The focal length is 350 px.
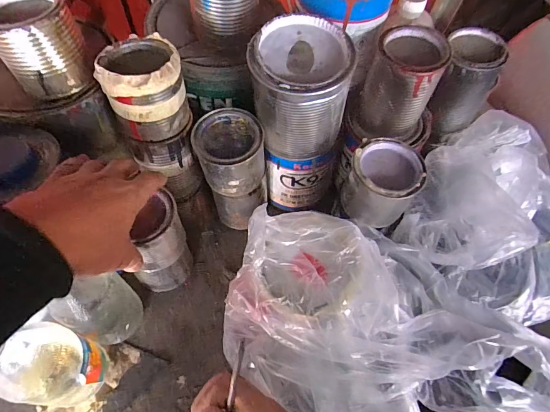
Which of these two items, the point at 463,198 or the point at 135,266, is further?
the point at 463,198

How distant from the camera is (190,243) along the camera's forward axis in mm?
483

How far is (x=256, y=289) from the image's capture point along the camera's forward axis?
0.305m

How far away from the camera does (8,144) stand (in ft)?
1.008

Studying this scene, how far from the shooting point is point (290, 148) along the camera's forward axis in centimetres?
38.5

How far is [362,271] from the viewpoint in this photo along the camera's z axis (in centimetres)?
31.2

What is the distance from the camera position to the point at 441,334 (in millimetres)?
286

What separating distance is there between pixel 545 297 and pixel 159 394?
1.518ft

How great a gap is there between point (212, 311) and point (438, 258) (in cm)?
27.3

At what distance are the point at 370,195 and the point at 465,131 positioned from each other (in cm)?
20.4

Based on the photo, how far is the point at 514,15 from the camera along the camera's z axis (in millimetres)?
813

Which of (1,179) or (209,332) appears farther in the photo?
(209,332)

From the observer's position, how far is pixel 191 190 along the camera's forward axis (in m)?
0.446

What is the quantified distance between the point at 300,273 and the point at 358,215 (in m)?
0.111

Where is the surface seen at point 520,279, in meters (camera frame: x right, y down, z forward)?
(0.298, 0.089, 0.424)

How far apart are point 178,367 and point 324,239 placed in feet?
0.764

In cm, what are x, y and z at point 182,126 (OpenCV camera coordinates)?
(-9.7, -8.3, 36.5)

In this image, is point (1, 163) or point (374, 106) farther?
point (374, 106)

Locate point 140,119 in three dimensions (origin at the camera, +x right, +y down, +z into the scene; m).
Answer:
(-0.126, -0.081, 0.328)

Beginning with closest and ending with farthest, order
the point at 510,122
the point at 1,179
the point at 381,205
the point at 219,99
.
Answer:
the point at 1,179
the point at 381,205
the point at 219,99
the point at 510,122

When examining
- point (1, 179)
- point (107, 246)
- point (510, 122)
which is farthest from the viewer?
point (510, 122)

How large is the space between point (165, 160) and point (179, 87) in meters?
0.083

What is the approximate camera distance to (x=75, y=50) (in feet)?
1.100
